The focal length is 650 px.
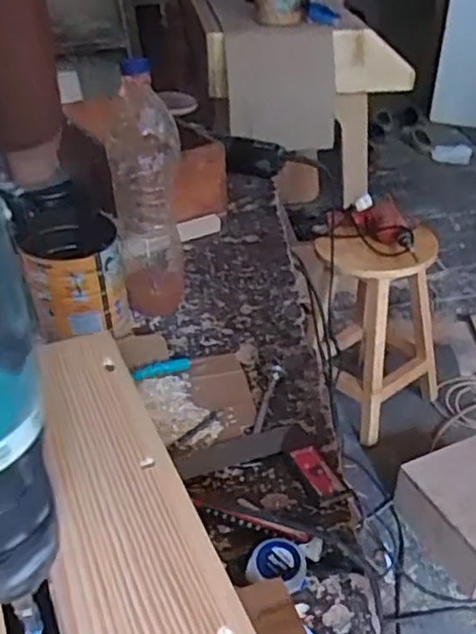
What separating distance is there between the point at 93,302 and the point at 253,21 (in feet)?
5.60

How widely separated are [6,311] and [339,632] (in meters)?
0.53

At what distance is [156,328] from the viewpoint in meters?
0.96

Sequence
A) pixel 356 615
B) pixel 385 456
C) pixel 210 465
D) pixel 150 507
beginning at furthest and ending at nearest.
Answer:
pixel 385 456
pixel 210 465
pixel 356 615
pixel 150 507

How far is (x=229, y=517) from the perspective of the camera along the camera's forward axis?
25.61 inches

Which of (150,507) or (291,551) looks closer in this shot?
(150,507)

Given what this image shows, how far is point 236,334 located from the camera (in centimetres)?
94.4

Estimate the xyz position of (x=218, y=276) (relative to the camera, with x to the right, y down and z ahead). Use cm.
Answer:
(-2.9, -5.9, 107.3)

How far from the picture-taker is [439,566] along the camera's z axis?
4.637ft

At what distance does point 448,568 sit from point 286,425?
0.87m

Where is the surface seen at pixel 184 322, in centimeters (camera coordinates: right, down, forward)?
(-7.6, 1.3, 96.5)

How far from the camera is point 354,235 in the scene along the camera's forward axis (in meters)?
1.66

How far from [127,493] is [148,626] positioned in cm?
6.2

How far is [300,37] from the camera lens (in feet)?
6.73

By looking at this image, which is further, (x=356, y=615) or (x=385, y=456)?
(x=385, y=456)

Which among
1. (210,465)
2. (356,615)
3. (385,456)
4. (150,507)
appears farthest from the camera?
(385,456)

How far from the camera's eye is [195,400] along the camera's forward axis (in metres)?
0.82

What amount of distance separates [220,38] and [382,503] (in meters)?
1.32

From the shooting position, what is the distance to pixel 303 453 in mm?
730

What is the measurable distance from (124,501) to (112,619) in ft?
0.17

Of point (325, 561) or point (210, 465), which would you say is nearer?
point (325, 561)

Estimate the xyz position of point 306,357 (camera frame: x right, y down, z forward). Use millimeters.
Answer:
(96, 58, 901)

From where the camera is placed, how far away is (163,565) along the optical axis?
0.24 meters
